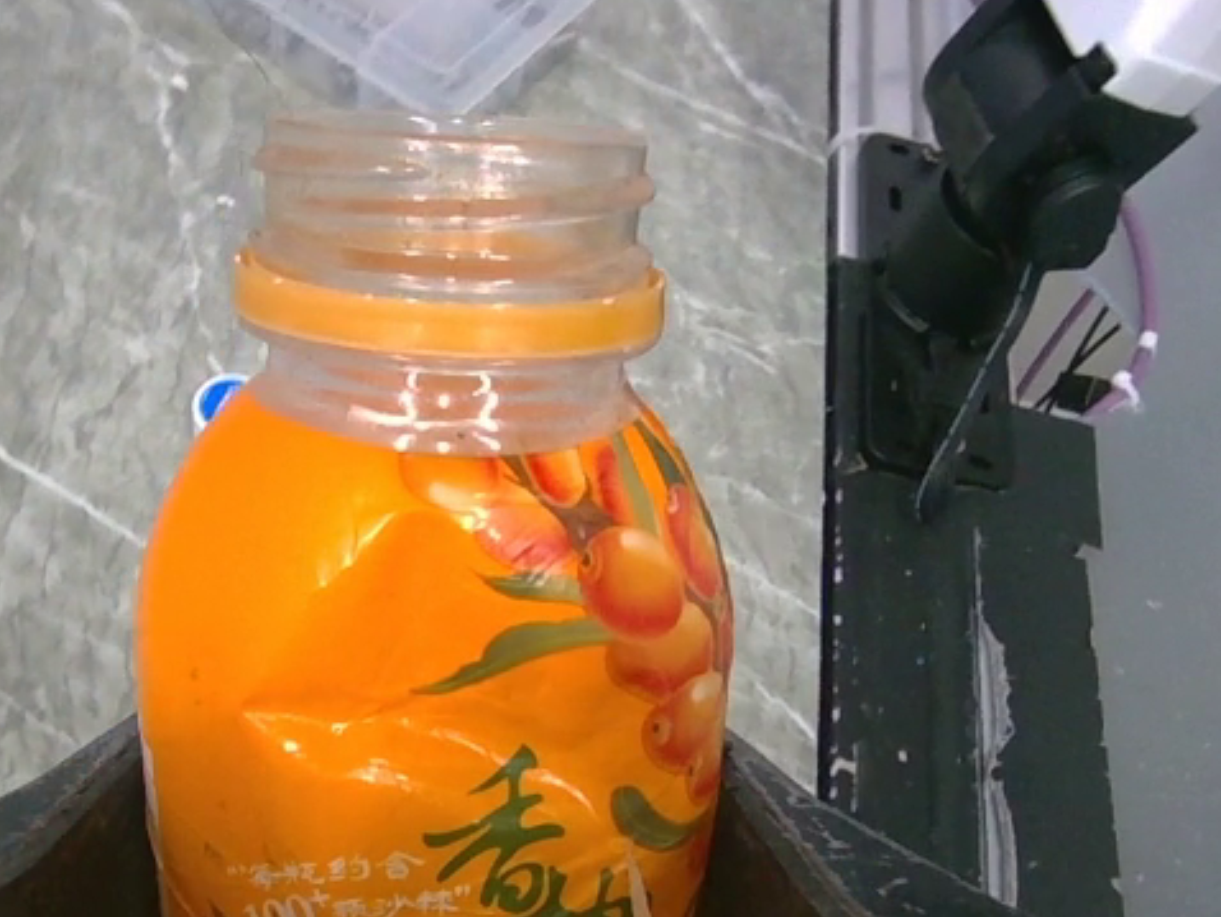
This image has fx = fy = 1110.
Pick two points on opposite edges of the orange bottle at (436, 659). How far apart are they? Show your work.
Real size ~ 5.7 cm
Edges: (136, 659), (731, 659)
Size in the image = 731 - 136 = 595 px
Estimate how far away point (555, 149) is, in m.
0.09
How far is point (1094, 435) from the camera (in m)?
0.51
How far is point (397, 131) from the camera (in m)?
0.09
